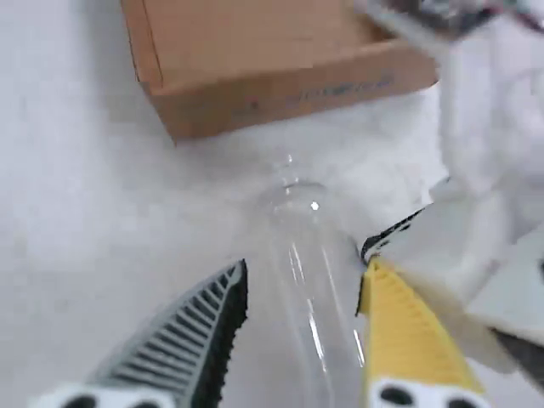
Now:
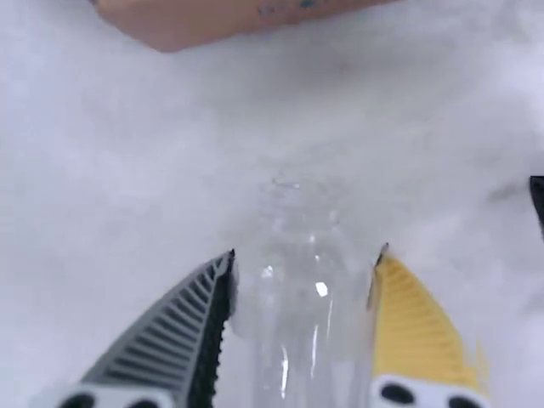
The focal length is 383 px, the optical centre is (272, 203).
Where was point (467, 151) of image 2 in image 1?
[365, 199]
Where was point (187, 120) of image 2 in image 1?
[175, 181]
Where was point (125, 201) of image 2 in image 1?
[124, 236]
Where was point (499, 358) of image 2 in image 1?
hidden
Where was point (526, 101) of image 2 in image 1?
[398, 168]
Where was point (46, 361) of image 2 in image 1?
[38, 374]
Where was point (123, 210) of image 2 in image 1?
[122, 243]
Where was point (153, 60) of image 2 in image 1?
[155, 145]
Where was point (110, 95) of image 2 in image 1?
[123, 166]
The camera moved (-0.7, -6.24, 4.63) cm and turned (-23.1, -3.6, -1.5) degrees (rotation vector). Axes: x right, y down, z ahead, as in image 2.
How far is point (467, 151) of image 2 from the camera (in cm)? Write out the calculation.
Match in image 1: (365, 199)
Lens distortion: small
Without the rotation = (365, 199) rotated by (23.1, 3.6, 1.5) degrees = (403, 36)
Disparity in y = 36 - 151 = -115 px
Pixels from centre = 36 - 203 = -167 px
Depth = (focal length * move down - pixels from centre * move ahead) / disparity = (383 * (-6.24) - (-167) * 4.63) / (-115) = (-2389.92 - (-773.21)) / (-115) = -1616.71 / (-115) = 14.1 cm
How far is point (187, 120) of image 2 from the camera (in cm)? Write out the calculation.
Match in image 1: (175, 181)
Lens distortion: small
Without the rotation = (175, 181) rotated by (23.1, 3.6, 1.5) degrees = (194, 12)
Disparity in y = 12 - 120 = -108 px
Pixels from centre = 12 - 203 = -191 px
Depth = (focal length * move down - pixels from centre * move ahead) / disparity = (383 * (-6.24) - (-191) * 4.63) / (-108) = (-2389.92 - (-884.33)) / (-108) = -1505.59 / (-108) = 13.9 cm
